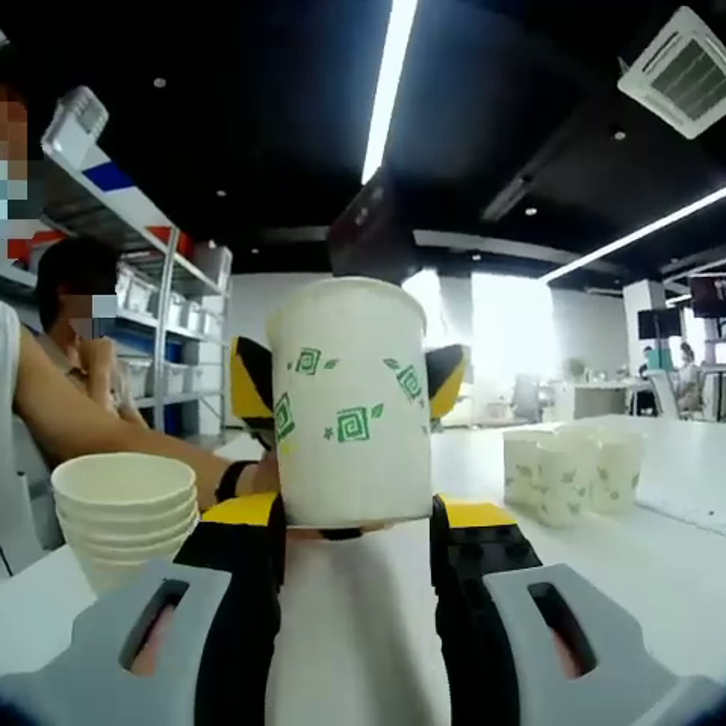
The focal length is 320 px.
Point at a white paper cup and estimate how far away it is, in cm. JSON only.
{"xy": [351, 401], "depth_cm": 10.2}
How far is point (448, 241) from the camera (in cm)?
414.0
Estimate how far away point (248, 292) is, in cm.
491.3
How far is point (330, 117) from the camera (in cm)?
202.0
